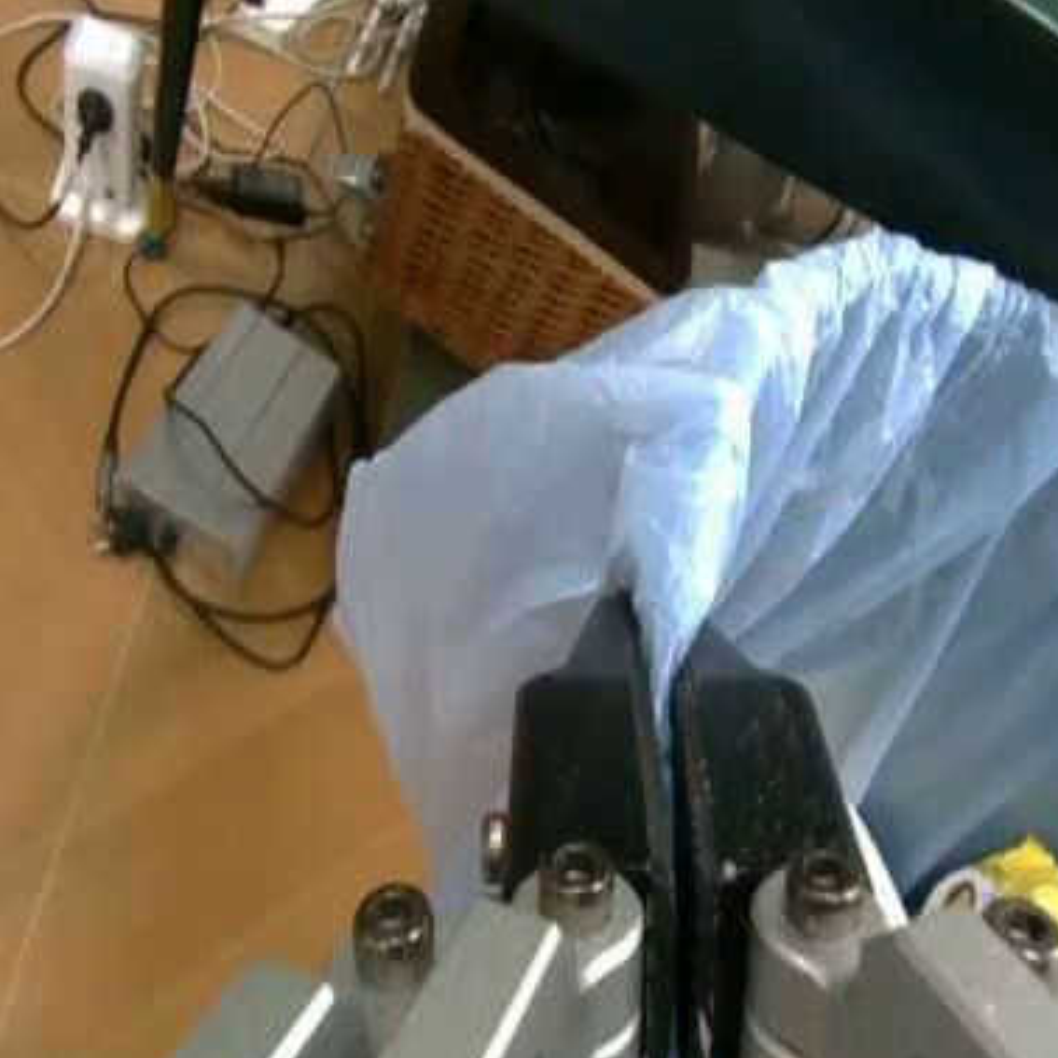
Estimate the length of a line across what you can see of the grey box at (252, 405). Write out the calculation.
Physical span ≈ 24.5 cm
Edges: (173, 535), (296, 335)
Span in the image = √((296 − 173)² + (535 − 335)²) = 235 px
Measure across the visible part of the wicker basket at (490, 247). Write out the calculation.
Physical span ≈ 17.3 cm
Edges: (425, 330), (532, 196)
Span in the image = √((532 − 425)² + (330 − 196)²) = 171 px
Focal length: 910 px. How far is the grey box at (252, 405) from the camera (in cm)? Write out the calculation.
Depth = focal length × physical span ÷ span in the image = 910 × 24.5 ÷ 235 = 94.9 cm
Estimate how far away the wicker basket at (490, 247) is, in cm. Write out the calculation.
Depth = focal length × physical span ÷ span in the image = 910 × 17.3 ÷ 171 = 92.1 cm
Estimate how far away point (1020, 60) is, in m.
0.164
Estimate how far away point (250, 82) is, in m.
1.256
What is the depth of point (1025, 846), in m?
0.244
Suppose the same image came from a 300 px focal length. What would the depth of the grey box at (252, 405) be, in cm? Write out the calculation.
Depth = focal length × physical span ÷ span in the image = 300 × 24.5 ÷ 235 = 31.3 cm
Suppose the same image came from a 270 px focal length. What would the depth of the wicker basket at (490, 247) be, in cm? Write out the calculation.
Depth = focal length × physical span ÷ span in the image = 270 × 17.3 ÷ 171 = 27.3 cm
